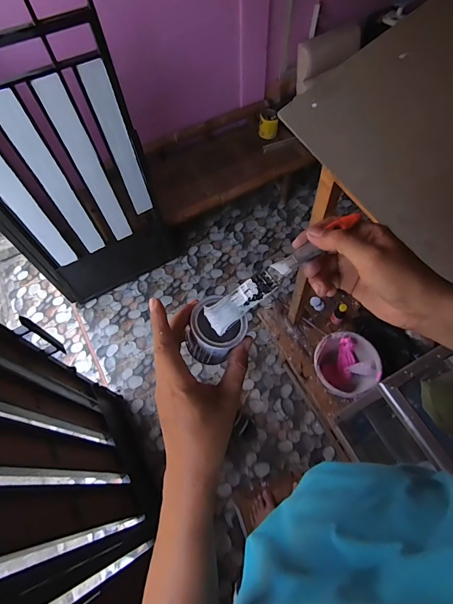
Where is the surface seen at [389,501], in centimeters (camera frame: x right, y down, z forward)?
(16.6, 20.0, 37.1)

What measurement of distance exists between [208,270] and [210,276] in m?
0.06

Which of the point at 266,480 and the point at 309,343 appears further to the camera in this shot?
the point at 266,480

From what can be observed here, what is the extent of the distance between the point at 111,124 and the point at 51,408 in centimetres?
119.1

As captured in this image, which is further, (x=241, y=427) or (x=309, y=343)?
(x=241, y=427)

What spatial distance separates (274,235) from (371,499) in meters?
2.41

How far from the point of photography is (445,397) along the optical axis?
129.8 cm

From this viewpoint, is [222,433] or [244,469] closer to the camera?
[222,433]

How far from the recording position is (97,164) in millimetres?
1688

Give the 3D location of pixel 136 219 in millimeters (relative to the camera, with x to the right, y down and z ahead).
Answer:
(-541, -504, 2134)

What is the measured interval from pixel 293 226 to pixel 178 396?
2.56 metres

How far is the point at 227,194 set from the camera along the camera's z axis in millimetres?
2612

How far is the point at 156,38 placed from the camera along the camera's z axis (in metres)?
2.19

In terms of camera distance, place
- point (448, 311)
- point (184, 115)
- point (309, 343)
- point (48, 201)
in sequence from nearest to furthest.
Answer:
point (448, 311) < point (309, 343) < point (48, 201) < point (184, 115)

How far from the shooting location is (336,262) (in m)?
0.35

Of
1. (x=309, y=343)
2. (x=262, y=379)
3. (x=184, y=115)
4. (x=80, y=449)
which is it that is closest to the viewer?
(x=80, y=449)

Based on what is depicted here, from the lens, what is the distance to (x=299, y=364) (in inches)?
59.49

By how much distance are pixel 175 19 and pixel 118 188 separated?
127.9 cm

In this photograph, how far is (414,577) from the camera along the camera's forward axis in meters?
0.26

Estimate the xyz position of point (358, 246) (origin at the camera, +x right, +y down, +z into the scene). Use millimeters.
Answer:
(115, -49, 302)

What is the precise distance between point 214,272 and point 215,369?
70.0 cm

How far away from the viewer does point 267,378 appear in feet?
7.31

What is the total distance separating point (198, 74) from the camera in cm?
246.6
